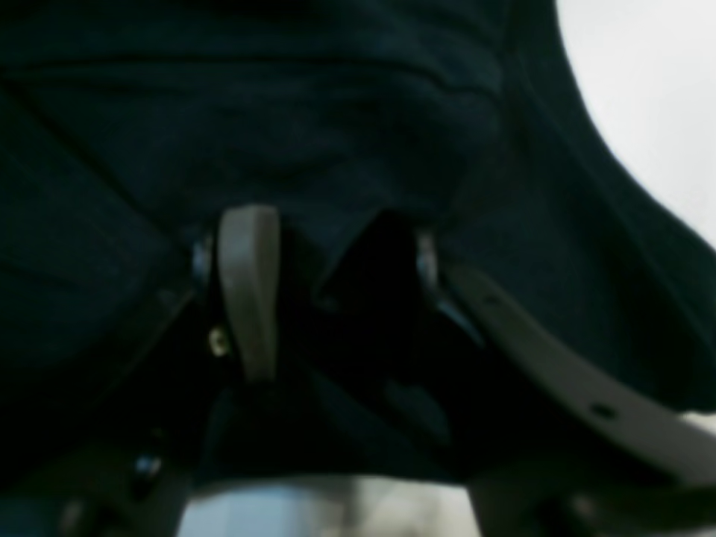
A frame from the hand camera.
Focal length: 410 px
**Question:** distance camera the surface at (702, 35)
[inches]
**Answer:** 6.1 inches

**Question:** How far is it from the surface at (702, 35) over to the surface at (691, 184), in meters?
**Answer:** 0.056 meters

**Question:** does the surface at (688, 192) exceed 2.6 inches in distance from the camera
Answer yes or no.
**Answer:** yes

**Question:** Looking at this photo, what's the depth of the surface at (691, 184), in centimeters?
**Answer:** 14.8 centimeters

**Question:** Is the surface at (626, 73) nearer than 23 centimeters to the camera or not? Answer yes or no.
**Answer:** yes

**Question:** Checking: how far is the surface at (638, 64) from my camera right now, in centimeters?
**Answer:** 15.0 centimeters

